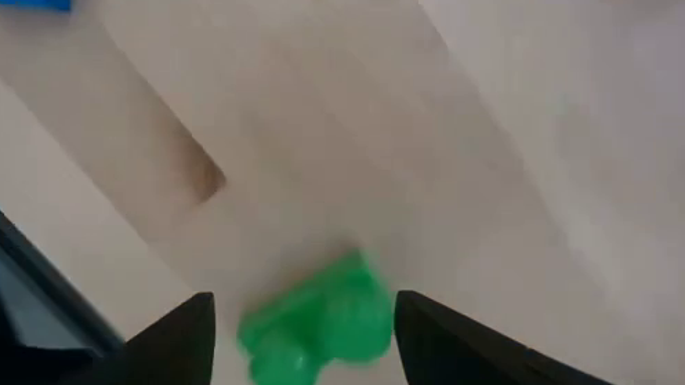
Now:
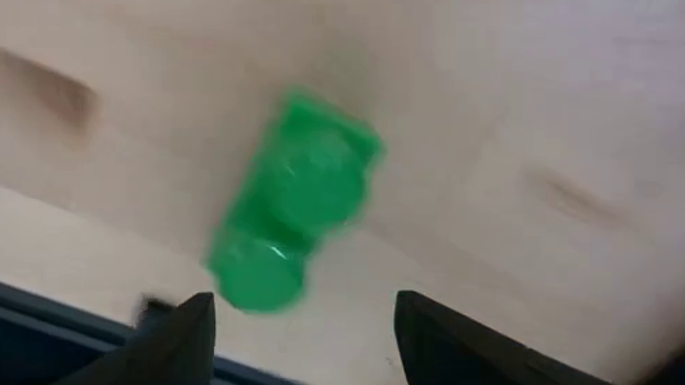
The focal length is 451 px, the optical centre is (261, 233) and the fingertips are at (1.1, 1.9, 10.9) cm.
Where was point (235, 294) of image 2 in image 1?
[262, 377]
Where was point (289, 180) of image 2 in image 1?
[341, 319]
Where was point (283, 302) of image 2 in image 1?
out of view
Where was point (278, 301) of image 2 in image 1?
out of view
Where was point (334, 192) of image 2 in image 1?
[367, 343]
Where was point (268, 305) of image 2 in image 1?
out of view
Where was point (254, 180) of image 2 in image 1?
[301, 301]
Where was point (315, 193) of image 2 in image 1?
[353, 338]
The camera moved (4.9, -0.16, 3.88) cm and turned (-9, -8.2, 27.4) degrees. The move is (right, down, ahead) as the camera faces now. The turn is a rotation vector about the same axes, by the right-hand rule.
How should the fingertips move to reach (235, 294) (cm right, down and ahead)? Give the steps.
In image 1: (262, 377)
Lens distortion: small
With the camera's turn undone = (262, 377) rotated by (9, 8.2, -27.4) degrees = (373, 275)
Disparity in x = 373 - 235 = 138 px
Pixels from centre = 373 - 261 = 112 px
Depth = (focal length * move right - pixels from centre * move ahead) / disparity = (451 * 4.9 - 112 * 3.88) / 138 = (2209.9 - 434.56) / 138 = 1775.34 / 138 = 12.9 cm
Right of the camera = (x - centre x) * depth / focal length = (235 - 261) * 12.9 / 451 = -0.7 cm
Down from the camera = (y - centre y) * depth / focal length = (294 - 233) * 12.9 / 451 = 1.7 cm
Offset = (right, down, depth) - fingertips = (-0.7, 1.7, 12.9) - (1.1, 1.9, 10.9) = (-1.8, -0.2, 2.0) cm
Would the fingertips close on that exact spot? no
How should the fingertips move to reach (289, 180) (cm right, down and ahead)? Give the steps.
In image 1: (341, 319)
Lens distortion: small
With the camera's turn undone = (341, 319) rotated by (9, 8.2, -27.4) degrees = (421, 189)
Disparity in x = 421 - 289 = 132 px
Pixels from centre = 421 - 261 = 160 px
Depth = (focal length * move right - pixels from centre * move ahead) / disparity = (451 * 4.9 - 160 * 3.88) / 132 = (2209.9 - 620.8) / 132 = 1589.1 / 132 = 12.0 cm
Right of the camera = (x - centre x) * depth / focal length = (289 - 261) * 12.0 / 451 = 0.7 cm
Down from the camera = (y - centre y) * depth / focal length = (180 - 233) * 12.0 / 451 = -1.4 cm
Offset = (right, down, depth) - fingertips = (0.7, -1.4, 12.0) - (1.1, 1.9, 10.9) = (-0.4, -3.3, 1.1) cm
Would the fingertips close on that exact spot? no
